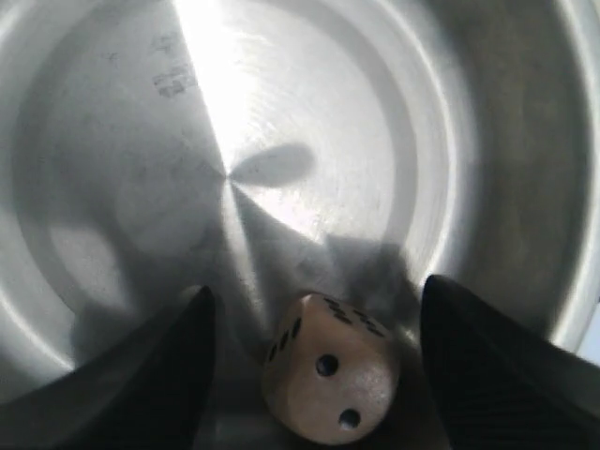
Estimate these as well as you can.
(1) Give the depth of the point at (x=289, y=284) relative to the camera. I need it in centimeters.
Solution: Approximately 13.5 cm
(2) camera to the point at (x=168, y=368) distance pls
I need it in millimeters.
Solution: Approximately 86 mm
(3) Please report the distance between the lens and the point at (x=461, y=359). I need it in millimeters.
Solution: Approximately 94 mm
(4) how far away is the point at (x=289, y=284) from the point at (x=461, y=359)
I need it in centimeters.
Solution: Approximately 5.5 cm
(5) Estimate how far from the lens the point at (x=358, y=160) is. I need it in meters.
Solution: Approximately 0.135 m
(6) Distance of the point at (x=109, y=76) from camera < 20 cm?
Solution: Yes
